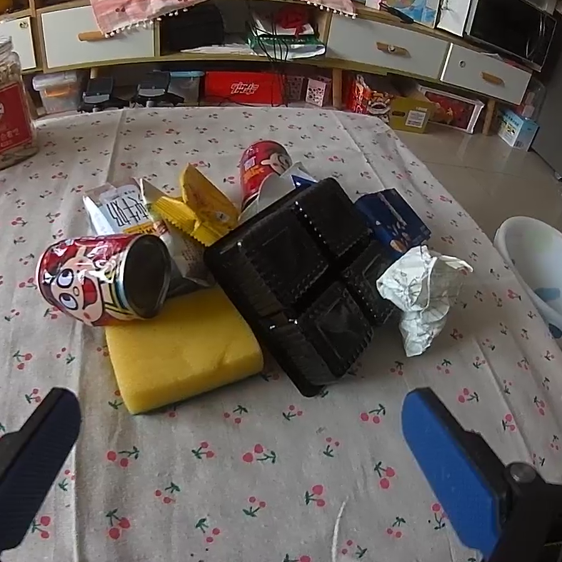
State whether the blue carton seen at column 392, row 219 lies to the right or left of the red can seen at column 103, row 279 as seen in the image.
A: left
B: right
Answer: B
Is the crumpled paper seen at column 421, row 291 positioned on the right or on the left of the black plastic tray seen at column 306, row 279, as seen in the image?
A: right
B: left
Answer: A
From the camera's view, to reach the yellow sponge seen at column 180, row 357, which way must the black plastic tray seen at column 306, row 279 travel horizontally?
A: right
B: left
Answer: B
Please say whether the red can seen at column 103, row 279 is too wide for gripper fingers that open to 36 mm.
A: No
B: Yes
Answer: B
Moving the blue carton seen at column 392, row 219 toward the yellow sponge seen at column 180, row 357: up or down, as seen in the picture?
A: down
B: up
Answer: A
